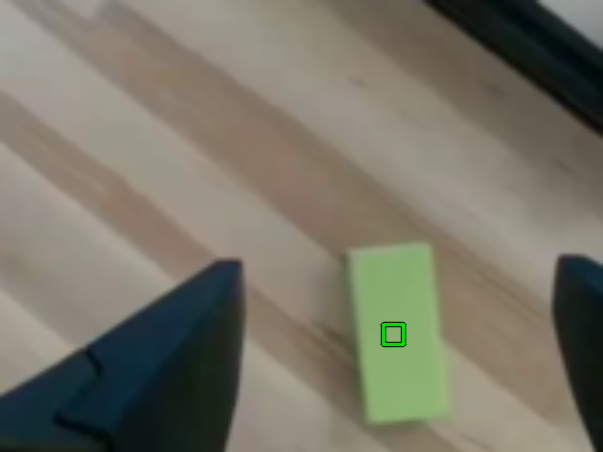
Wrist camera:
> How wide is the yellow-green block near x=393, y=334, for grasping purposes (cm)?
3.1cm
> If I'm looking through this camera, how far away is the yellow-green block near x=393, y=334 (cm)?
25.2cm
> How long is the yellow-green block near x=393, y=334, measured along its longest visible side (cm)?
6.3cm
